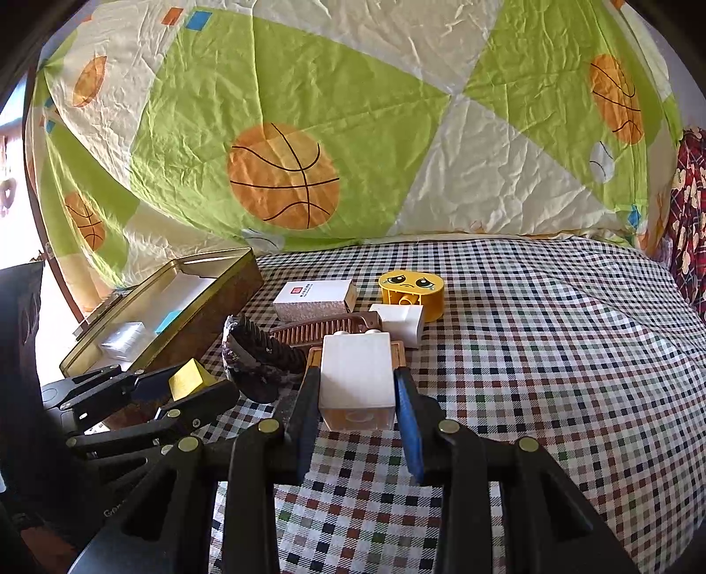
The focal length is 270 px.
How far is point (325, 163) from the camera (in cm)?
31.2
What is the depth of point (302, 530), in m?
0.110
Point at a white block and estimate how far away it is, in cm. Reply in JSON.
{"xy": [354, 375], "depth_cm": 11.3}
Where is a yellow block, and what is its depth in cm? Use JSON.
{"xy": [189, 380], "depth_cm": 13.6}
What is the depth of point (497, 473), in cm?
6.1
